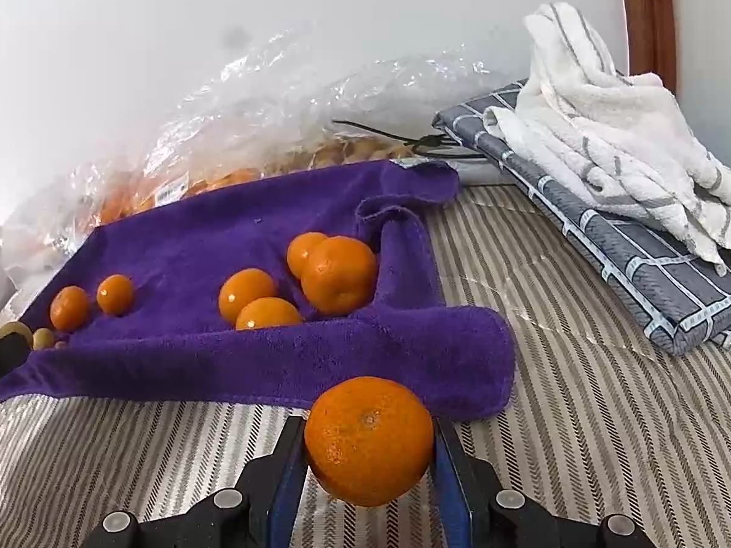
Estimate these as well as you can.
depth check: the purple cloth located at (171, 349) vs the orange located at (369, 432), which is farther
the purple cloth
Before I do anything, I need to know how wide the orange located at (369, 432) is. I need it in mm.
37 mm
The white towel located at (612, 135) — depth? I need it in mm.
182 mm
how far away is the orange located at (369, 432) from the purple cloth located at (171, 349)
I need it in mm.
117 mm
